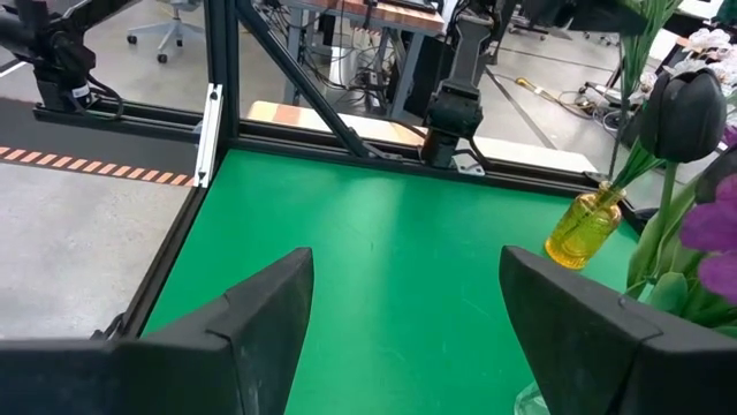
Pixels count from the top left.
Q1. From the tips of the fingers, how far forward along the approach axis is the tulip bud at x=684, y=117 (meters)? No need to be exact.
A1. Around 0.08 m to go.

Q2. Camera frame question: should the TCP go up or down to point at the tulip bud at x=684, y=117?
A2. In the picture, up.

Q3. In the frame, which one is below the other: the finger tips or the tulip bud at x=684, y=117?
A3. In the frame, the finger tips are below the tulip bud at x=684, y=117.

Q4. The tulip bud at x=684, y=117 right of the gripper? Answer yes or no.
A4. Yes.

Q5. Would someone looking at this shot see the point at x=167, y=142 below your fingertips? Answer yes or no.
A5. No.

